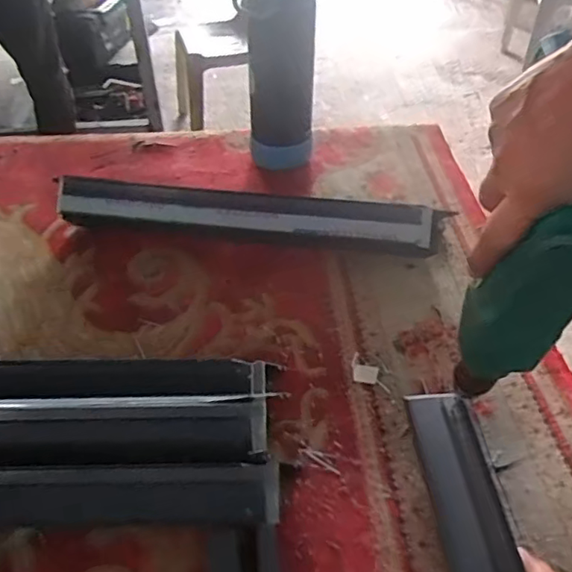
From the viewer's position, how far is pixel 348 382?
58.5cm

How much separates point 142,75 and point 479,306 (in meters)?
2.458

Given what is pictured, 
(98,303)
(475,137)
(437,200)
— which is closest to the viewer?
(98,303)

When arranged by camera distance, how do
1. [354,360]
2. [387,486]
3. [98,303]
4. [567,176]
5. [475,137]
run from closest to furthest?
1. [567,176]
2. [387,486]
3. [354,360]
4. [98,303]
5. [475,137]

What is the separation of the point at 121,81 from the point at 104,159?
1876mm

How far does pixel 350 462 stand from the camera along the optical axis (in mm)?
521

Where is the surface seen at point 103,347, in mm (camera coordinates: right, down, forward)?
(-197, 66, 620)

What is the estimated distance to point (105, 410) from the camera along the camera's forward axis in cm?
51.6

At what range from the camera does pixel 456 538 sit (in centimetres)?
46.1

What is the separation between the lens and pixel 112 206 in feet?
2.450

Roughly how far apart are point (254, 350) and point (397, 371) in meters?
0.151

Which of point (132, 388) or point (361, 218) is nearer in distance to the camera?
point (132, 388)

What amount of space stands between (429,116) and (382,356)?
234.3 centimetres

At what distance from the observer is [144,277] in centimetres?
70.2

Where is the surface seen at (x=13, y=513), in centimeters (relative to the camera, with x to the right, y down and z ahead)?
(-22.3, 18.6, 47.2)

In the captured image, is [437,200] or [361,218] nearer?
[361,218]

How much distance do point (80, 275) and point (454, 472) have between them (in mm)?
478

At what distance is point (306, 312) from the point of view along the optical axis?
0.659m

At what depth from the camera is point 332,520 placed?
1.573 feet

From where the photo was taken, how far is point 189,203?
735 mm

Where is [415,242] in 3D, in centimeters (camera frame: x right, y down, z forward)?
(15.7, -5.3, 70.1)

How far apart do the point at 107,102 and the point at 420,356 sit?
2.257m

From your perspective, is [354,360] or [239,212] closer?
[354,360]
